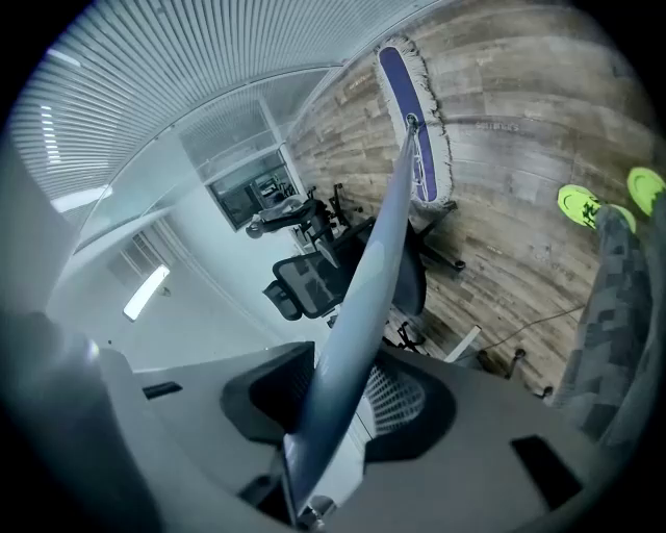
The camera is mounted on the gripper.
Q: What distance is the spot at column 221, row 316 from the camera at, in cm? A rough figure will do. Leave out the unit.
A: 325
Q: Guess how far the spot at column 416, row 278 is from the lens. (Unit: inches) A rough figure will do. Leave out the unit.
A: 28
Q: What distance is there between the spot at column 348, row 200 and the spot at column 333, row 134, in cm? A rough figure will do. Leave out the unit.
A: 75
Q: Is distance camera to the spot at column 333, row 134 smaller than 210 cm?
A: yes
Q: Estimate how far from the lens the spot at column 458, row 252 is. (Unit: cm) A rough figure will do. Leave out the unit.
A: 85
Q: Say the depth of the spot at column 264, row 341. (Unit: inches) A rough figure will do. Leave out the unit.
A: 165
